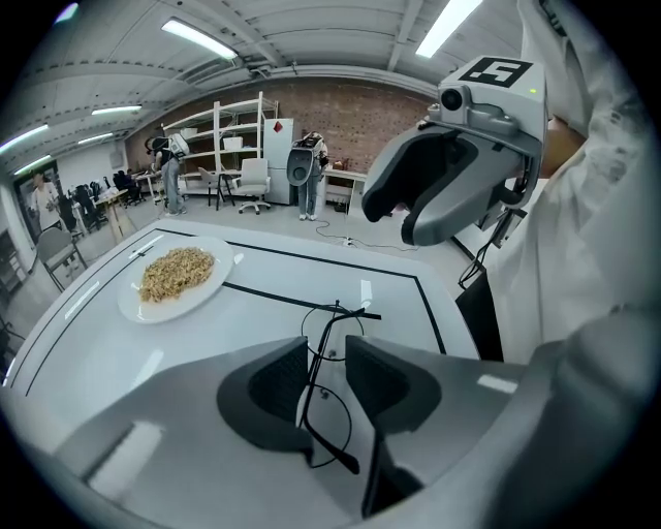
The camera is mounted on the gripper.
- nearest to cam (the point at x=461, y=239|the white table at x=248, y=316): the white table at x=248, y=316
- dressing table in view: no
